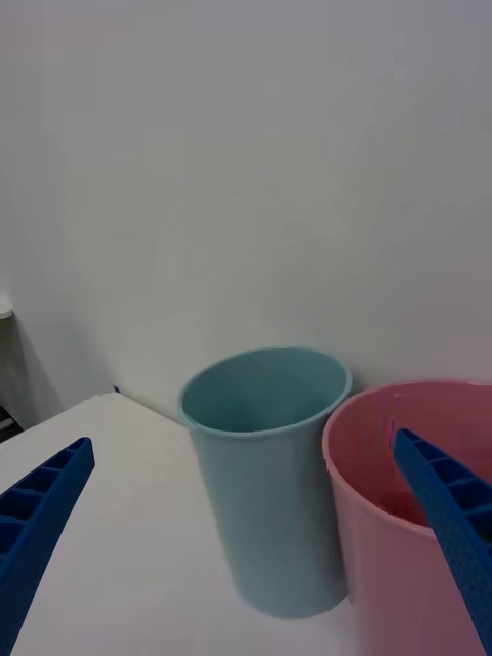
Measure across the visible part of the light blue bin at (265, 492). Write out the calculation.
Actual size ≈ 26.6 cm
Opposite edges: (260, 611), (267, 349)
Apparent size = √((267 - 260)² + (611 - 349)²) = 262 px
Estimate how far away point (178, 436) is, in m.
0.715
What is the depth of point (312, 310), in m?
0.434
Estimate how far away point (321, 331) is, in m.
0.435
